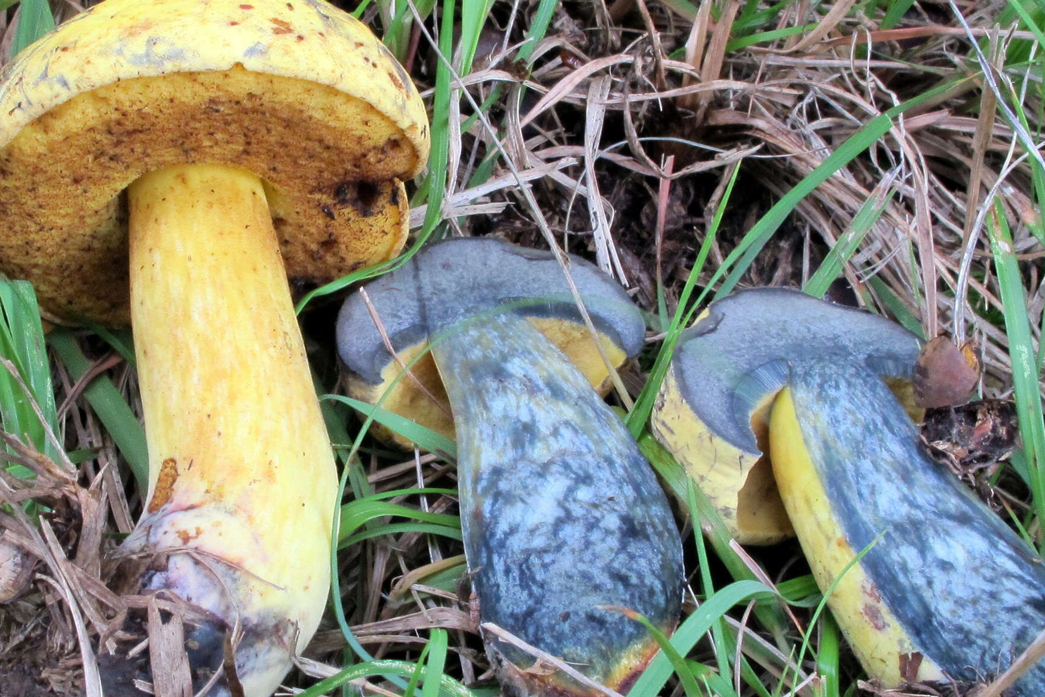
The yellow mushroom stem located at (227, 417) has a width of 32 millimeters.
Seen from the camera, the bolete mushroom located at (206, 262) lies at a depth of 224 millimeters.
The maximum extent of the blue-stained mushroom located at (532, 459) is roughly 92 millimeters.
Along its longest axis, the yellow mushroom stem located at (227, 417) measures 97 millimeters.
